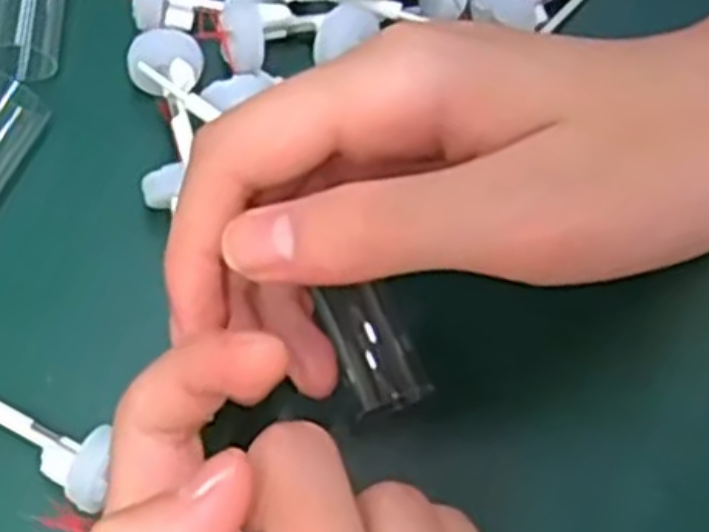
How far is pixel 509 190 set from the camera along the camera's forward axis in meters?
0.19

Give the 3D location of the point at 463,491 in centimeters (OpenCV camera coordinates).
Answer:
(2.7, 5.7, 26.9)

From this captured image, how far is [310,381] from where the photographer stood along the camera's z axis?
0.756 feet

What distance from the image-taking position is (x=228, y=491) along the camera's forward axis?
0.17 m

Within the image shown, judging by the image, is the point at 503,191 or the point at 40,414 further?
the point at 40,414

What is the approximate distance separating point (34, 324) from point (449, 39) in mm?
142

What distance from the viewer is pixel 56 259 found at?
27.7 centimetres

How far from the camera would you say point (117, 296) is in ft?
0.91

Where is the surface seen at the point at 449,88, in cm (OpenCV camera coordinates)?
(1.7, -3.3, 19.3)

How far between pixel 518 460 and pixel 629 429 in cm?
3.0

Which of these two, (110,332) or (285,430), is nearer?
(285,430)

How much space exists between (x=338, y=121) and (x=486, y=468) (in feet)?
0.38

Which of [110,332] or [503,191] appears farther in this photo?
[110,332]

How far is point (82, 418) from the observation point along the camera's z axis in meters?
0.26

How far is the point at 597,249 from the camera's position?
0.20 meters

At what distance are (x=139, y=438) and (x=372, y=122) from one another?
74mm

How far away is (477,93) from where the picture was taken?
0.638 ft

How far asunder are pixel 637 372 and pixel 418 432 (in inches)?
2.33

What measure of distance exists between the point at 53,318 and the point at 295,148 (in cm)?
11.0

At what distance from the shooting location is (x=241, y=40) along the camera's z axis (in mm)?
283

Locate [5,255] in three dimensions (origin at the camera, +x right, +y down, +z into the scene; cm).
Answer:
(-9.7, -0.3, 27.6)
